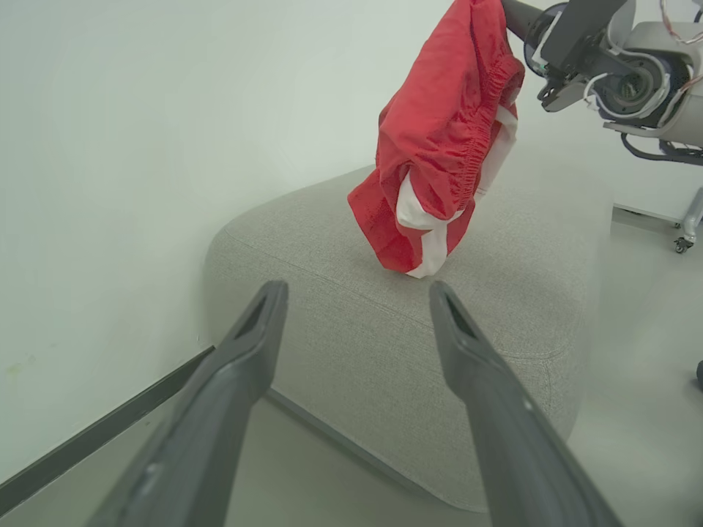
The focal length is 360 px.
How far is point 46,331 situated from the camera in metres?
0.448

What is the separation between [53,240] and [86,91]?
0.182 metres

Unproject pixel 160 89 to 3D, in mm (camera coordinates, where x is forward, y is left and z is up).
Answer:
(475, 255, 232)

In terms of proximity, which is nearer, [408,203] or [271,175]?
[408,203]

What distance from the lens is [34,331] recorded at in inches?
17.15

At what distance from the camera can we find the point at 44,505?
0.469 metres

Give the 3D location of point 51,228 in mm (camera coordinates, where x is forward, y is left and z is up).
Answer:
(419, 362, 43)

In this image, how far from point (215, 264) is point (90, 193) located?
0.580ft

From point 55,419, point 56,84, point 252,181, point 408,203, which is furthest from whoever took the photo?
point 252,181

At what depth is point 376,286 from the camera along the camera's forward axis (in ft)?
1.359

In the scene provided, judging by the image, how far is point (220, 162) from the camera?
0.594m

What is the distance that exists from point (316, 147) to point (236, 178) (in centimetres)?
22.5

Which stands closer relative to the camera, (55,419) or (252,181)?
(55,419)

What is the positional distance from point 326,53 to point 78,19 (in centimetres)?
43.5

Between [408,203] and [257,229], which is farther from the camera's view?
[257,229]

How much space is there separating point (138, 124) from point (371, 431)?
499 mm

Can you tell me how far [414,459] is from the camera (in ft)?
1.323

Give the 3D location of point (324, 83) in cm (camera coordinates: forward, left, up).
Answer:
(73.3, 5.3, 36.8)

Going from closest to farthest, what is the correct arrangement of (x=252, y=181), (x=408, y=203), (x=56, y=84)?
(x=408, y=203)
(x=56, y=84)
(x=252, y=181)

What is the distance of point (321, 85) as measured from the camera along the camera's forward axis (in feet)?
2.389

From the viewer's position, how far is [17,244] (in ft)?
1.295

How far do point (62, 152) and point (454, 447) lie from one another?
21.99 inches

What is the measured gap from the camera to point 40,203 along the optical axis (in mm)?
402
